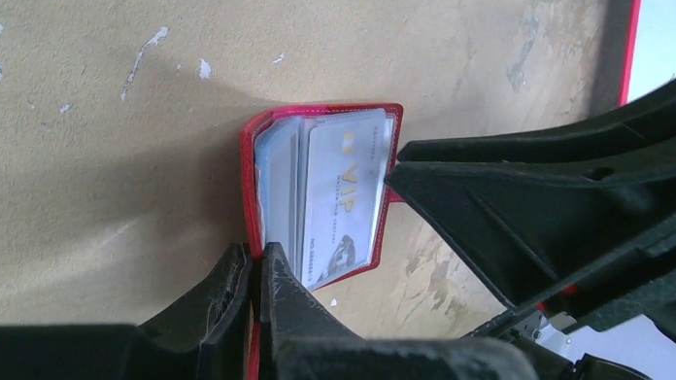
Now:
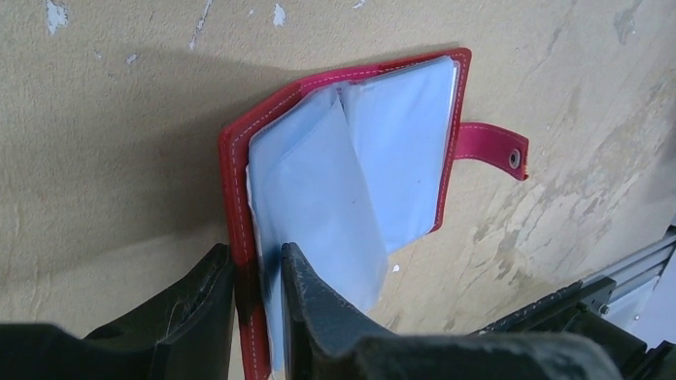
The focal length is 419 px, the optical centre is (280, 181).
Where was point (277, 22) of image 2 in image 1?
[203, 75]
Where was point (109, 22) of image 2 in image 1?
[42, 76]
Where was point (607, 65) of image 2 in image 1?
[507, 110]
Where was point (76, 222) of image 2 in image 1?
[6, 266]
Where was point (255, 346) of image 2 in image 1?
moved
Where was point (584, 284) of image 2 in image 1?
[516, 311]
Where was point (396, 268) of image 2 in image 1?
[334, 303]
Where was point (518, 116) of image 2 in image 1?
hidden
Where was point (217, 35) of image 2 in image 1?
[146, 87]
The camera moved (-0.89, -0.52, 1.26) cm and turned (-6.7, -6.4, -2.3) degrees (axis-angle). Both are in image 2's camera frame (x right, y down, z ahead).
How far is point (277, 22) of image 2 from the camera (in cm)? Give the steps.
Match in image 1: (203, 75)
Lens distortion: small
Without the rotation = (203, 75) rotated by (6.7, 6.4, 2.3) degrees = (254, 21)
Parallax in x = 254 - 277 = -23 px
Pixels from centre = 254 - 280 = -26 px
Depth = (focal length * move right - pixels from centre * move ahead) / parallax = (419 * (-0.89) - (-26) * 1.26) / (-23) = (-372.91 - (-32.76)) / (-23) = -340.15 / (-23) = 14.8 cm
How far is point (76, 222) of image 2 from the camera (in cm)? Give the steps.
Match in image 1: (6, 266)
Lens distortion: small
Without the rotation = (6, 266) rotated by (6.7, 6.4, 2.3) degrees = (70, 203)
Parallax in y = 203 - 222 = -19 px
Pixels from centre = 203 - 181 = 22 px
Depth = (focal length * move down - pixels from centre * move ahead) / parallax = (419 * (-0.52) - 22 * 1.26) / (-19) = (-217.88 - 27.72) / (-19) = -245.6 / (-19) = 12.9 cm
